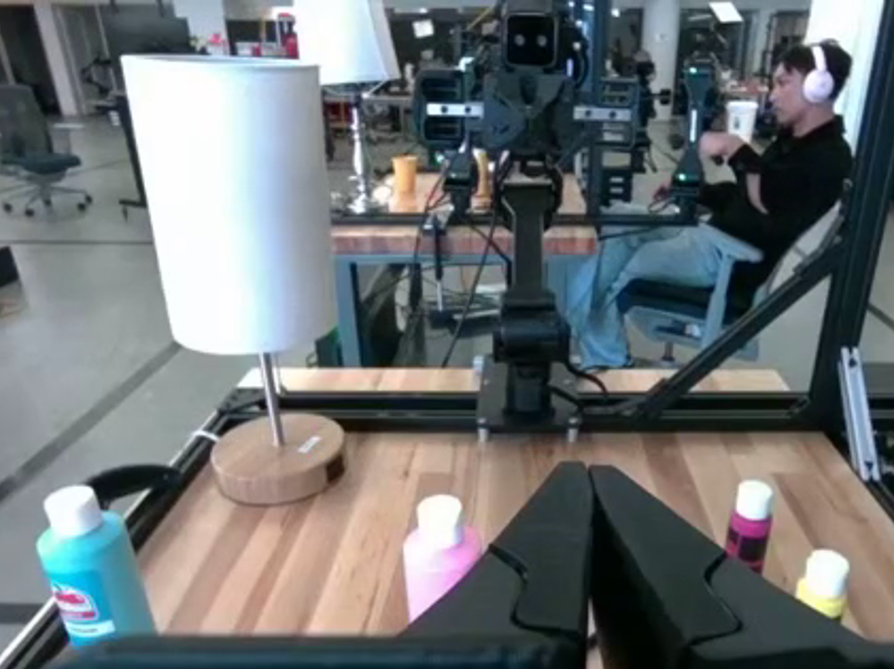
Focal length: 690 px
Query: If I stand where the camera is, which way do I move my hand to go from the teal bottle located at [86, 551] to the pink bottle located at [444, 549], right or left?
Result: right
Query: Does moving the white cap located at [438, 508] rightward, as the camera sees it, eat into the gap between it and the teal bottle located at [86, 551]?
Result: no
